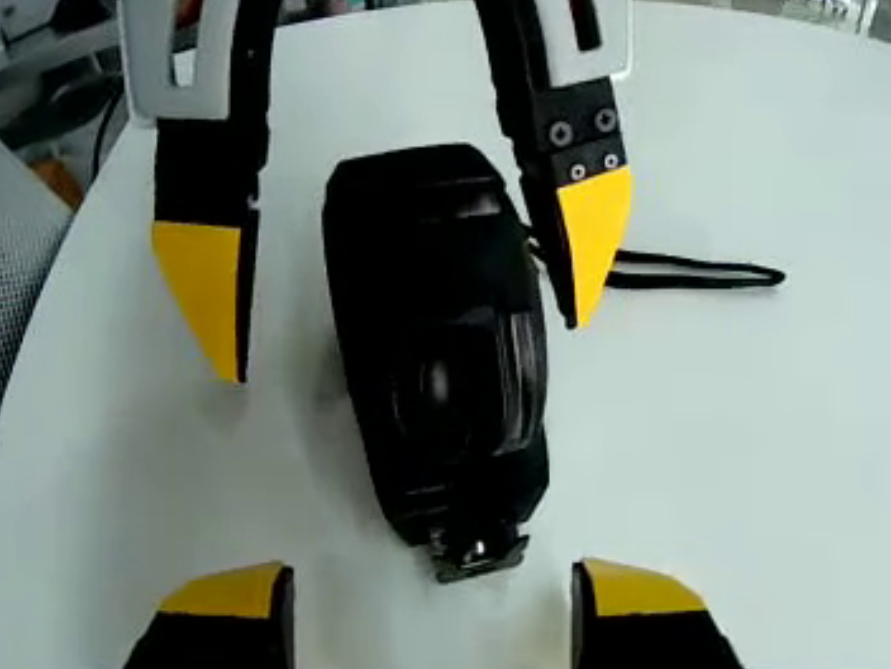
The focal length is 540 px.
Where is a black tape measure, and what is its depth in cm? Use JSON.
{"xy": [434, 335], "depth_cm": 10.2}
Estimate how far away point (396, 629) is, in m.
0.125
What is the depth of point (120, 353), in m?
0.193
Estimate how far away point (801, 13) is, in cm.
302.1
